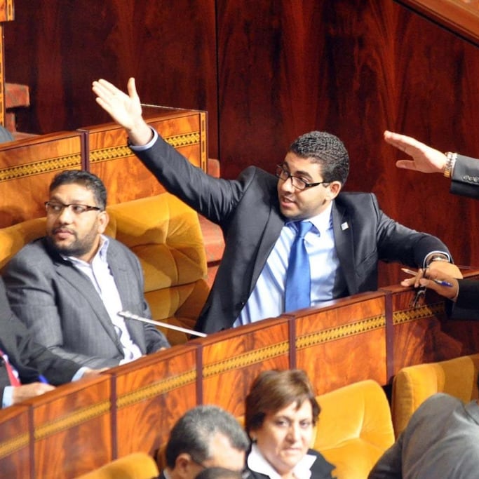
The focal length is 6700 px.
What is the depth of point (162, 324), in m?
18.383
